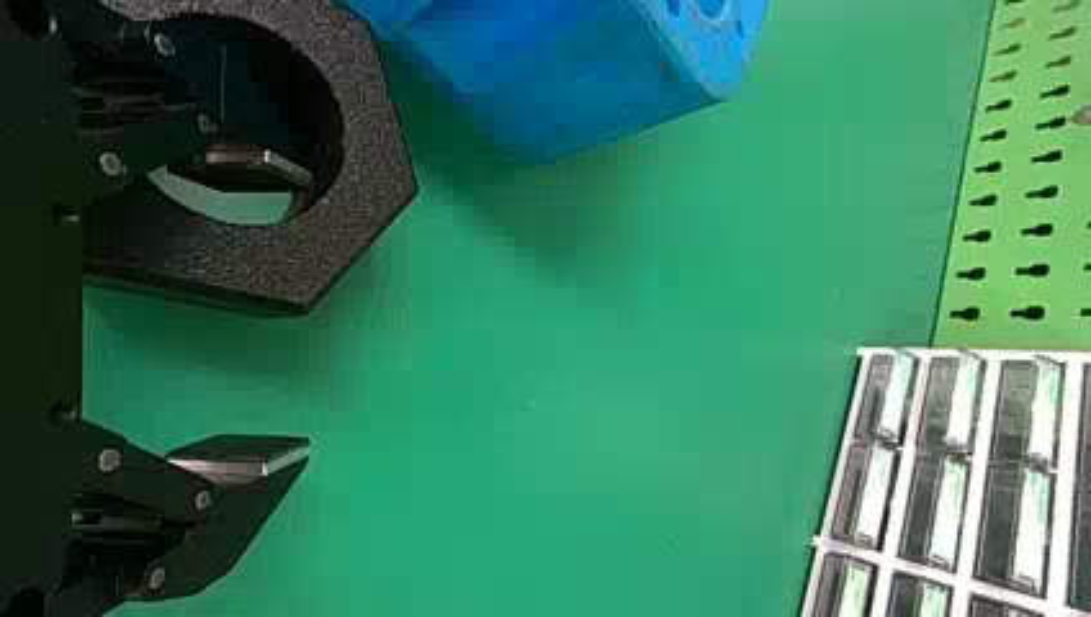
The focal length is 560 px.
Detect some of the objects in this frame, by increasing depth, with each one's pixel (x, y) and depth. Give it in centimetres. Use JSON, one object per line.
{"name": "blue plastic block", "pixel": [541, 80], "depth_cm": 18.4}
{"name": "green perforated board", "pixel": [1020, 260], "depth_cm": 56.2}

